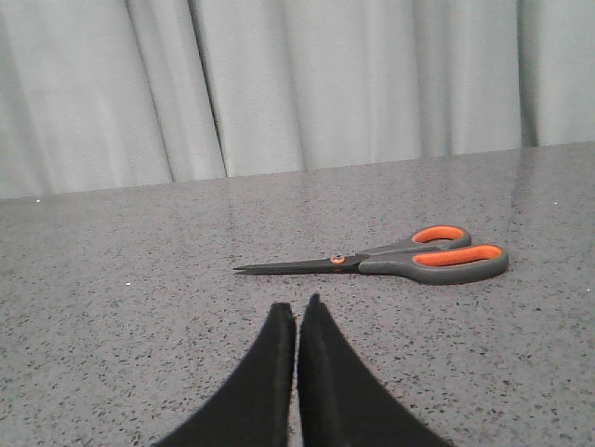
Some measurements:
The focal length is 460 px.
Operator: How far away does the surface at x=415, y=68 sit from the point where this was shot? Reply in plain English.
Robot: I'd say 57.4 centimetres.
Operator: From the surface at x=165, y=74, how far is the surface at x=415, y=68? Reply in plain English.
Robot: approx 31.0 centimetres
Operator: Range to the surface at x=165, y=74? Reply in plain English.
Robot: I'd say 56.8 centimetres.
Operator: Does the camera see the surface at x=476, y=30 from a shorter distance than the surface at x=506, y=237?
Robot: No
